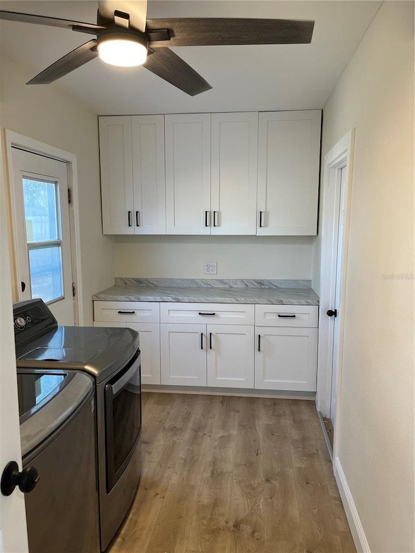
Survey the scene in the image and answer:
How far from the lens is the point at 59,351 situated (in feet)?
6.30

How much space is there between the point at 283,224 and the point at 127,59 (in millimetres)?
2214

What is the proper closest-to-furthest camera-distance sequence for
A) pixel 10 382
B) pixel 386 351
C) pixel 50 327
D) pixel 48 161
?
pixel 10 382, pixel 386 351, pixel 50 327, pixel 48 161

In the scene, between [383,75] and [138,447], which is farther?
[138,447]

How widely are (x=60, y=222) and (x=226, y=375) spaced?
1871mm

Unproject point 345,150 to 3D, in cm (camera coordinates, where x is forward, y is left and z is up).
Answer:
(234, -82, 75)

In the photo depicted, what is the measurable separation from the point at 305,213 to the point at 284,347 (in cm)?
118

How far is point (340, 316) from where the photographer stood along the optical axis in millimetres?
2268

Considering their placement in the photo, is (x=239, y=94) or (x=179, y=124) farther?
(x=179, y=124)

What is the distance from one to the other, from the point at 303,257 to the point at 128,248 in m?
1.75

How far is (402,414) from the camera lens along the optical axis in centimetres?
137

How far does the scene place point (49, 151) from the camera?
8.78 feet

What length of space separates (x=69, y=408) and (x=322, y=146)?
2.87 metres

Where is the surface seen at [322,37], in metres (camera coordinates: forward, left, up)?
(2.01, -0.59, 1.22)

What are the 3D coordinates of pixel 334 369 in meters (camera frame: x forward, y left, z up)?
(3.05, -0.98, -0.72)

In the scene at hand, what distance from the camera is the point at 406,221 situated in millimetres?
1364

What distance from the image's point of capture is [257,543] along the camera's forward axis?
1.93 m

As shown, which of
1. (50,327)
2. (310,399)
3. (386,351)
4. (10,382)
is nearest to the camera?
(10,382)

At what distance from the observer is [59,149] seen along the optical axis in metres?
2.82

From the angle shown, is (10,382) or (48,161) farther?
(48,161)

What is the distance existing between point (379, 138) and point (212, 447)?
219cm

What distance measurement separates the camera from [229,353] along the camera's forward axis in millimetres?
3459

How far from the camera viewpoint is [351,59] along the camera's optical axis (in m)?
2.23
